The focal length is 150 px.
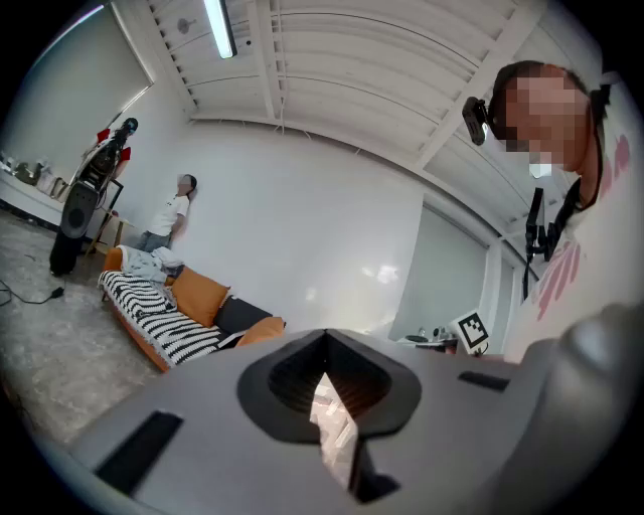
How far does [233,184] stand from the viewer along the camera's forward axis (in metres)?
1.390

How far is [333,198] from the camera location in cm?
142.9

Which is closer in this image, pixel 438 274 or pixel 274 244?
pixel 274 244

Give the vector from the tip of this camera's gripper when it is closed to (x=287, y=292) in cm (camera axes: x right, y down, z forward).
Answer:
(-31.6, 24.6, 111.1)

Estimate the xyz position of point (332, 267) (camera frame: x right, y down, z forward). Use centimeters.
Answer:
(6.9, 9.4, 129.1)

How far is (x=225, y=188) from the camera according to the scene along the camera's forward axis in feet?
4.513

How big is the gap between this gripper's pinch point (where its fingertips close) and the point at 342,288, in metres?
1.181

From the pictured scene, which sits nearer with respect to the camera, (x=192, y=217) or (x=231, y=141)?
(x=192, y=217)

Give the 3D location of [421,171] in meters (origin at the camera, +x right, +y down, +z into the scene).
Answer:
(1.095, -0.963, 1.423)

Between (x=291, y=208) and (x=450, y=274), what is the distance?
195.6 centimetres

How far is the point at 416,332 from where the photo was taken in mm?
1352

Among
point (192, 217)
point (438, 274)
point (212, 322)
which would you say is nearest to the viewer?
point (212, 322)

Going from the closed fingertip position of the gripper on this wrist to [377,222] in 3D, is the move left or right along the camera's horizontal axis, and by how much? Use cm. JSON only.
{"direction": "right", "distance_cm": 51.0}

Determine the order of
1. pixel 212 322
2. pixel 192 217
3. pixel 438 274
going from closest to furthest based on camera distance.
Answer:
pixel 212 322 < pixel 192 217 < pixel 438 274

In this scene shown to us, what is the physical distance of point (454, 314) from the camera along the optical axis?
143.2cm

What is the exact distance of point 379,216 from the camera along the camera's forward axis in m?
1.427

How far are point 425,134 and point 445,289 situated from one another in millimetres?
1723

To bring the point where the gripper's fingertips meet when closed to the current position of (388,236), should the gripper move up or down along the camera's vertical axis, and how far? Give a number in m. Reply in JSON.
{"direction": "up", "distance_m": 0.239}

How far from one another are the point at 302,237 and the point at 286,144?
1227 mm

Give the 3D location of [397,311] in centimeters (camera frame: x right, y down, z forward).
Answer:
(72.8, 54.8, 137.3)

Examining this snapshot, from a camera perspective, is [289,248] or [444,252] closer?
[289,248]

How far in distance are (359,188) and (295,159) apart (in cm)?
78.3

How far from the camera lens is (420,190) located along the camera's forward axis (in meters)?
1.553

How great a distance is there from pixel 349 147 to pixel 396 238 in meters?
1.240

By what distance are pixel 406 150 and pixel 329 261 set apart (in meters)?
1.537

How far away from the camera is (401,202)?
4.883 ft

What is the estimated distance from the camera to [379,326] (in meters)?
1.216
